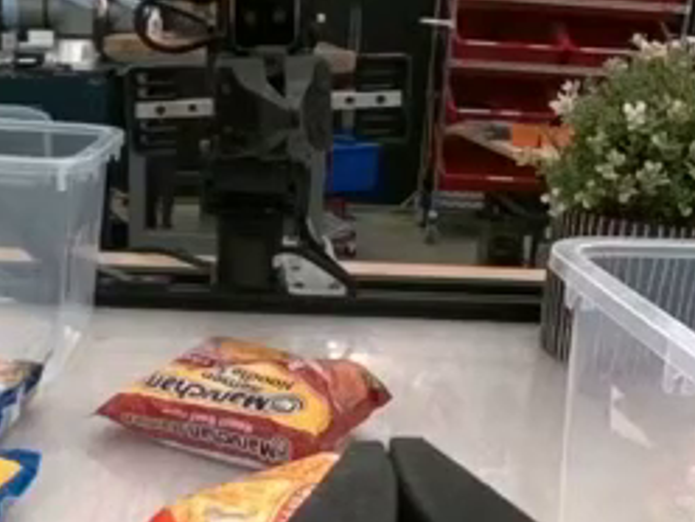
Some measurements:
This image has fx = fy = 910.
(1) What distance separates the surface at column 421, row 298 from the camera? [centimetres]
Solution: 76.9
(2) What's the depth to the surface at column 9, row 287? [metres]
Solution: 0.562
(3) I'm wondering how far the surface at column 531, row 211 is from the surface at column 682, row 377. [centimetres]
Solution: 297.1
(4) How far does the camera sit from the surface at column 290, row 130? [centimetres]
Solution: 56.1
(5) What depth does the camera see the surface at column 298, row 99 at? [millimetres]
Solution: 561
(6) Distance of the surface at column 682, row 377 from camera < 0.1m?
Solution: No.
